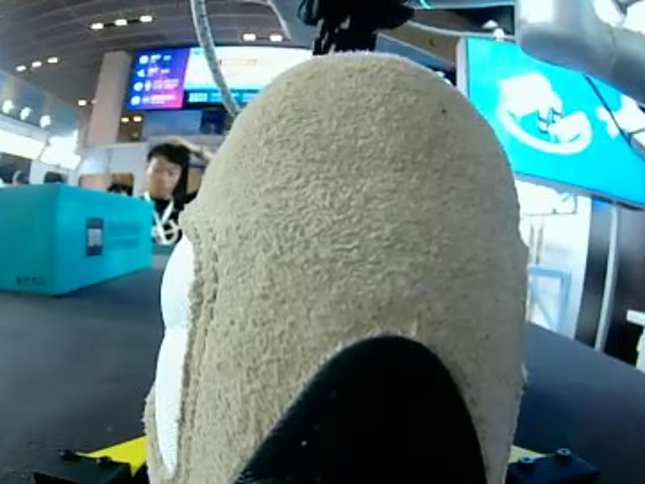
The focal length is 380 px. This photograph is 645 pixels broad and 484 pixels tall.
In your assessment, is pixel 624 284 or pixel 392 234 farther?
pixel 624 284

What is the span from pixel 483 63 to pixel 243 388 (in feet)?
6.022

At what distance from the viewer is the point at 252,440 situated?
4.6cm

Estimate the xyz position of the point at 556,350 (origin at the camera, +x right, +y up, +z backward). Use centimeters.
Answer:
(25.1, -10.8, -33.5)

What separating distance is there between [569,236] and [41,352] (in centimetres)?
345.2

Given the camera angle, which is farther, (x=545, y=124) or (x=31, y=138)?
(x=31, y=138)

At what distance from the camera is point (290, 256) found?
2.03 inches

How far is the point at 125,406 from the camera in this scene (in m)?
0.164

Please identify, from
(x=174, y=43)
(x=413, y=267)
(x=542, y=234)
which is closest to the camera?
(x=413, y=267)

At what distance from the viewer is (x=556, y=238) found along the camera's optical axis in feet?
9.902

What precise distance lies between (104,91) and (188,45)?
1879 mm

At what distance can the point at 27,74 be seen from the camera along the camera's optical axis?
520.5 cm

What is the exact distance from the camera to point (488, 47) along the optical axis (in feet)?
4.864

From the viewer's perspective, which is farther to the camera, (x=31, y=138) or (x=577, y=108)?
(x=31, y=138)

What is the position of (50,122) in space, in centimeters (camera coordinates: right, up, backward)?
(-505.4, 246.3, -555.4)

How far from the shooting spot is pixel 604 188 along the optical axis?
140.4 centimetres

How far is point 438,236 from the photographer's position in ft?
0.169

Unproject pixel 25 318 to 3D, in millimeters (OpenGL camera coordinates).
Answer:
(-289, -63, -279)

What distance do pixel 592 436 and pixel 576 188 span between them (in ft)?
5.470

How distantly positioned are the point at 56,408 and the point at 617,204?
2.103 m

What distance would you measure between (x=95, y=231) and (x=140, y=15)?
301.49 inches

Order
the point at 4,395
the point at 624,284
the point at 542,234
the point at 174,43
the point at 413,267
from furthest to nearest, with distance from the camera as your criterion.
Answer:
the point at 174,43 > the point at 542,234 > the point at 624,284 > the point at 4,395 > the point at 413,267

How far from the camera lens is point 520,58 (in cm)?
145.7
